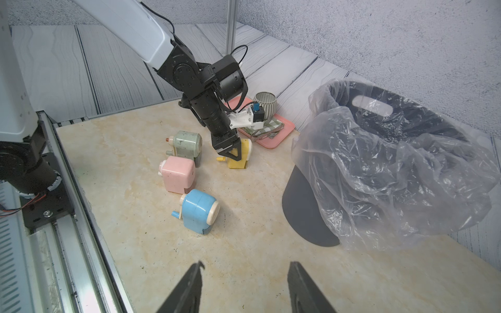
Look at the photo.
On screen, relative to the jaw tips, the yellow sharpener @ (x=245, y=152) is higher.
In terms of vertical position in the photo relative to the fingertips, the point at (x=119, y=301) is further down.
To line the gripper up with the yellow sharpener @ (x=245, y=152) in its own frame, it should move 0.9 centimetres left and 9.7 centimetres down.
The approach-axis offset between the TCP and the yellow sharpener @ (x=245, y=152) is 39.1 centimetres.
